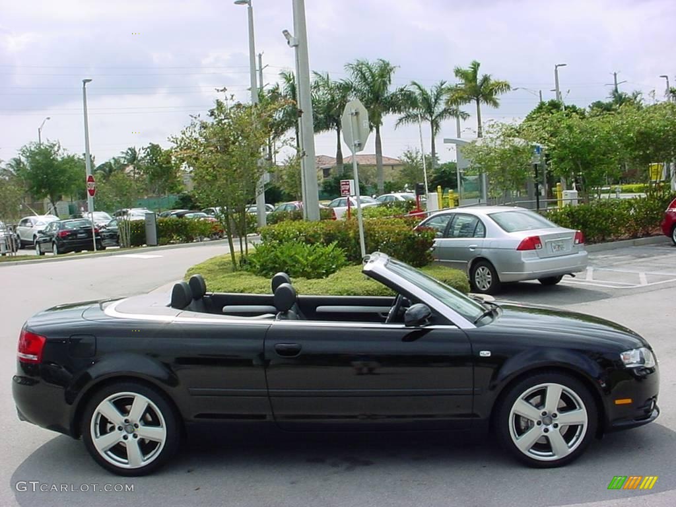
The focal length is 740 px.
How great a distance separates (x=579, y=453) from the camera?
4.66m

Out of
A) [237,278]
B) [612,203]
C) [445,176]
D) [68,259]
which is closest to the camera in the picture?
[237,278]

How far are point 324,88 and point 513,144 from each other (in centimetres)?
2934

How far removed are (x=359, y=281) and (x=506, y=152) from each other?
482 inches

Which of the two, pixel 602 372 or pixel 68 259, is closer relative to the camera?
pixel 602 372

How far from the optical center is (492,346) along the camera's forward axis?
4652mm

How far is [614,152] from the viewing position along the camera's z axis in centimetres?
1873

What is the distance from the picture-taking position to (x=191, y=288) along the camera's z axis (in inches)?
231

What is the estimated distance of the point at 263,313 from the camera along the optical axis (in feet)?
17.9

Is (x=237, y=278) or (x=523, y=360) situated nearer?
(x=523, y=360)

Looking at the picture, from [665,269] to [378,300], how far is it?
10.5m

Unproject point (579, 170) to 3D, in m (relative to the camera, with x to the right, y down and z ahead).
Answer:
(6.26, -2.15, 19.11)

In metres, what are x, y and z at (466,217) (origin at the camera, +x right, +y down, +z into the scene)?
(2.22, -0.62, 12.76)

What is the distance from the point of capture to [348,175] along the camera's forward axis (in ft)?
191

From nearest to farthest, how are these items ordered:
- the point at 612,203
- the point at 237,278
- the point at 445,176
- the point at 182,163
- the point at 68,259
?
the point at 237,278
the point at 182,163
the point at 612,203
the point at 68,259
the point at 445,176

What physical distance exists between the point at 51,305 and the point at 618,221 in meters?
13.6

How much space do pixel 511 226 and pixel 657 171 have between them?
1080 centimetres

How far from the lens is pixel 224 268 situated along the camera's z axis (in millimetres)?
13758

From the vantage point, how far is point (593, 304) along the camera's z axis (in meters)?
10.9

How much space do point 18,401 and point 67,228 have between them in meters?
24.9

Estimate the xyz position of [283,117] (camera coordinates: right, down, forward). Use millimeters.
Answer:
(-3463, -8667, 46812)

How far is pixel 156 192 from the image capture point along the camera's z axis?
40.2 meters

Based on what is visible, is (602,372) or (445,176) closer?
(602,372)
